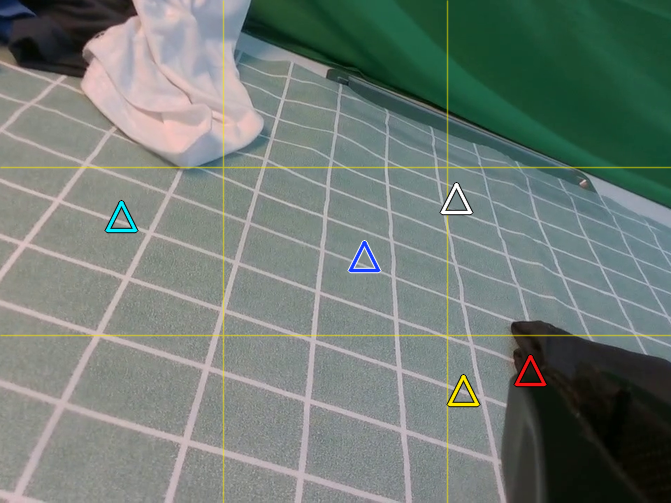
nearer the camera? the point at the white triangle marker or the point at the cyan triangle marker The point at the cyan triangle marker.
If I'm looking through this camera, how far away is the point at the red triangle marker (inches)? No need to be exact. 15 in.
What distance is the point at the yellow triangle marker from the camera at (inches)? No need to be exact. 13 in.
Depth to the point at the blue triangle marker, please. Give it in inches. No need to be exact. 16 in.
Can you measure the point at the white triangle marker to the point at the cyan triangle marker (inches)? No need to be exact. 11 in.
